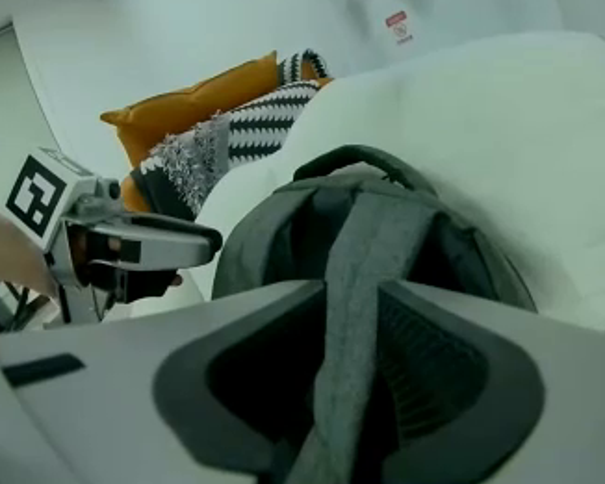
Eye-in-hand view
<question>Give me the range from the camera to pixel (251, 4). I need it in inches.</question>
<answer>31.5 inches</answer>
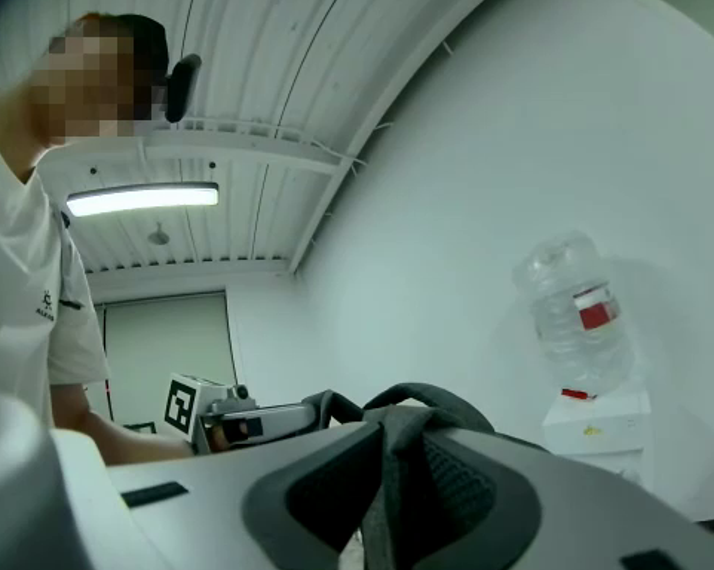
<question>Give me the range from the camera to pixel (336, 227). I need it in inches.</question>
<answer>92.3 inches</answer>
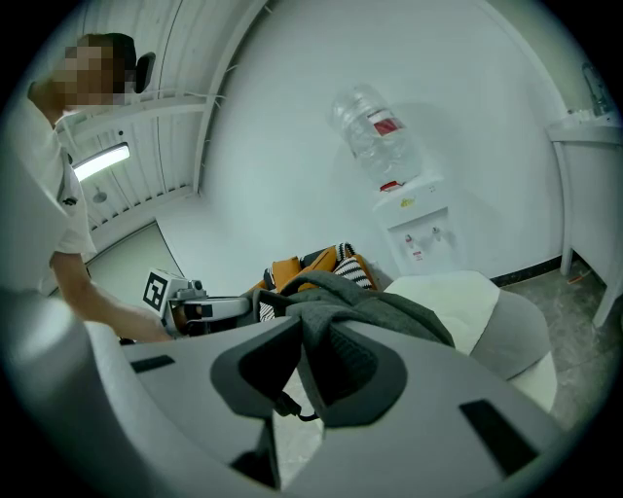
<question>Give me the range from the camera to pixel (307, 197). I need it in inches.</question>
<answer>45.9 inches</answer>
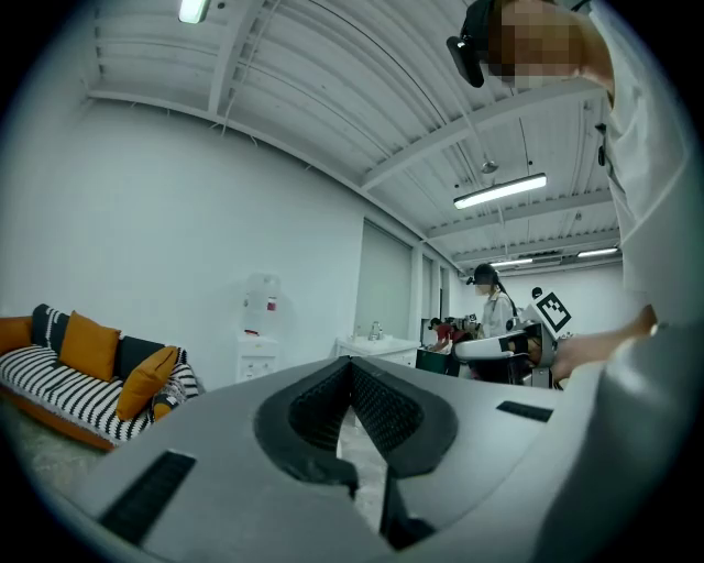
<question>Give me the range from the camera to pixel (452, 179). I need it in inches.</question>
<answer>74.3 inches</answer>
